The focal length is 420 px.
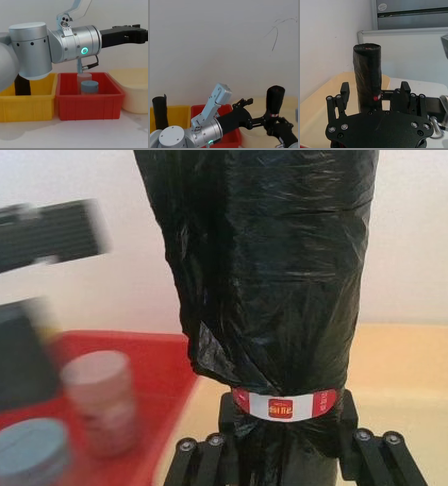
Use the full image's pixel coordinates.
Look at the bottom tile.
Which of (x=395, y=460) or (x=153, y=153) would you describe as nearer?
(x=153, y=153)

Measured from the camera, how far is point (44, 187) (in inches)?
19.48

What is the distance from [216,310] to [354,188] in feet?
0.177

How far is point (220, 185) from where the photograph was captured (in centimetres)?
10.8

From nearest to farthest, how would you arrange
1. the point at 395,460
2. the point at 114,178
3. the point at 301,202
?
1. the point at 301,202
2. the point at 395,460
3. the point at 114,178

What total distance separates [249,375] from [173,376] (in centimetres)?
31.1

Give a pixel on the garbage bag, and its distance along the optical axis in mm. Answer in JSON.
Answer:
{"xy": [278, 248], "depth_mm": 112}

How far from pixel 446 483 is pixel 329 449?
9.33 inches

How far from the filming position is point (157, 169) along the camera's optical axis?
0.111 meters

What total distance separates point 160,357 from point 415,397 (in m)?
0.267

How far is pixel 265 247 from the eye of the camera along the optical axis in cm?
11.3

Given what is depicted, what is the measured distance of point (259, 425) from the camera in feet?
0.484

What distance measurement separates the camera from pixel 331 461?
15.2 centimetres

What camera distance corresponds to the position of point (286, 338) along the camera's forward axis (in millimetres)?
126

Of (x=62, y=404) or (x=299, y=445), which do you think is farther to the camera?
(x=62, y=404)

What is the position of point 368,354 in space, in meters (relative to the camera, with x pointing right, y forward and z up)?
(0.149, 0.418, -0.038)

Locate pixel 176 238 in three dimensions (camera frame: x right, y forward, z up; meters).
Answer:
(-0.013, 0.122, 0.023)

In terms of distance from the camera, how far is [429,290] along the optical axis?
1.349 feet
